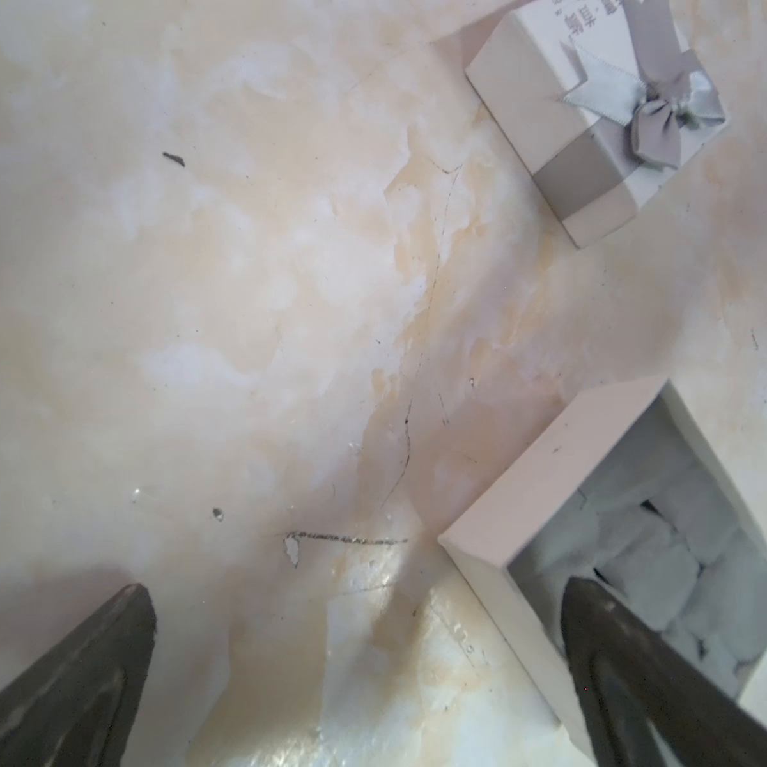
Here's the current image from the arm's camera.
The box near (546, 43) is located 16.6 cm from the end effector's fingertips.
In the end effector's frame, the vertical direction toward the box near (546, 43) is up.
